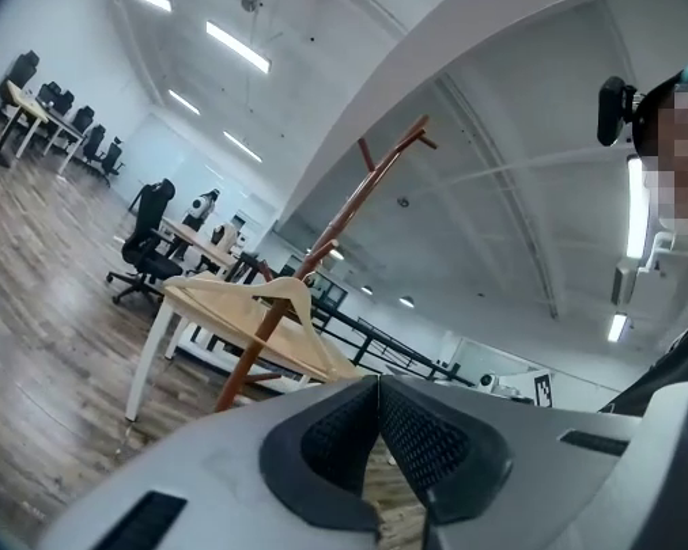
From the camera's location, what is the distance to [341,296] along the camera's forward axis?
5557mm

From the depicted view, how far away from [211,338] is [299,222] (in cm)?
462.4

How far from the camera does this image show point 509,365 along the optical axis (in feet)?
12.70

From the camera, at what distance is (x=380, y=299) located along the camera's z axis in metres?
5.76

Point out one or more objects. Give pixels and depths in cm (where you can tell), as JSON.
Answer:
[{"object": "hanger", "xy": [275, 304]}, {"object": "rack", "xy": [328, 245], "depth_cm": 38.6}]

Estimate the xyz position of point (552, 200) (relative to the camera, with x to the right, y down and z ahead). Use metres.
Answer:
(2.460, -0.928, 1.645)

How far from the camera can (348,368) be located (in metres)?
1.31

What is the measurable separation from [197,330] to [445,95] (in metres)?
3.26

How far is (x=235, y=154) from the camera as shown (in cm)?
507.1

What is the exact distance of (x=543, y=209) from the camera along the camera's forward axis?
184.4cm

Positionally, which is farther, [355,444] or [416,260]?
[416,260]

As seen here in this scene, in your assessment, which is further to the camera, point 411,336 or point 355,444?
point 411,336

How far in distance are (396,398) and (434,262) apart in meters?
5.10

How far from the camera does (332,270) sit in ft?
18.79

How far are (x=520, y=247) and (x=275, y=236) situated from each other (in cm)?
568.9

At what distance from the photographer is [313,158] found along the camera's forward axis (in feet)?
6.38

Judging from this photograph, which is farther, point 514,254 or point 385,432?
point 514,254

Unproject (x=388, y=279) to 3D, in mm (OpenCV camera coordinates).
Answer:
(1238, 115, 5678)
